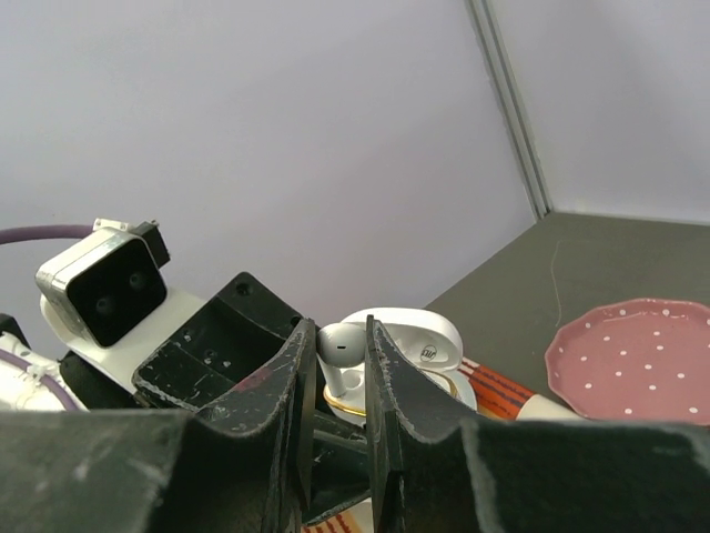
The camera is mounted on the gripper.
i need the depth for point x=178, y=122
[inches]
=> approx. 24in
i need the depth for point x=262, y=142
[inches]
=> approx. 26in
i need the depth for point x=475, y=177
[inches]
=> approx. 33in
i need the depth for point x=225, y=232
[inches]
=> approx. 26in
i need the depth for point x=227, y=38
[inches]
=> approx. 24in
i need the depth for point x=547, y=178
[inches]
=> approx. 34in
